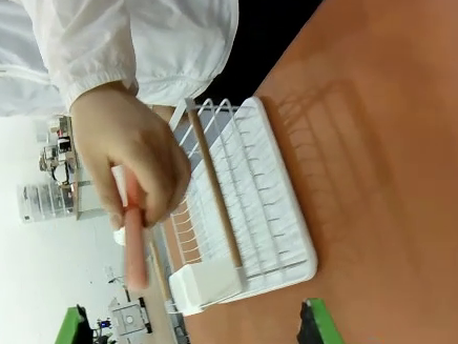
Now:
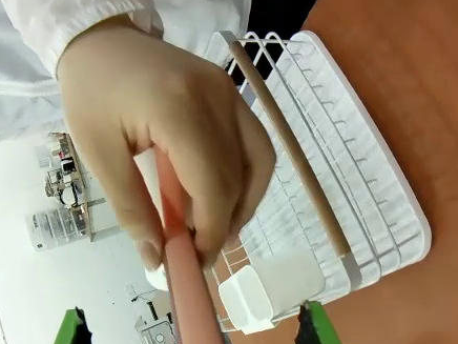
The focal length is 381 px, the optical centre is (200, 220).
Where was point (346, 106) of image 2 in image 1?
[270, 162]
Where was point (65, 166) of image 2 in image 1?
[61, 145]
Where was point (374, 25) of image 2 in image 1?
[299, 106]
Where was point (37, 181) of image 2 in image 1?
[32, 154]
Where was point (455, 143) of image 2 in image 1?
[337, 203]
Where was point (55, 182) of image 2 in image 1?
[49, 158]
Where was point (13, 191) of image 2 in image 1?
[8, 162]
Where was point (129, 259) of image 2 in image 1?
[111, 241]
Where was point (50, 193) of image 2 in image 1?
[44, 167]
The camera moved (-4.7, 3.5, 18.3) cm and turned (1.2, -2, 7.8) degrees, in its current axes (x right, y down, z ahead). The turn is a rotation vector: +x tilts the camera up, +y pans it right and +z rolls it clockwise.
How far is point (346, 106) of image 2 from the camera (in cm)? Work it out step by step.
Same point in image 1: (270, 162)
Lens distortion: too large to triangulate
Depth: about 41.8 cm
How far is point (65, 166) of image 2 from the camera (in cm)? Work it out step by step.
Same point in image 1: (61, 145)
Lens distortion: too large to triangulate
Depth: about 456.6 cm
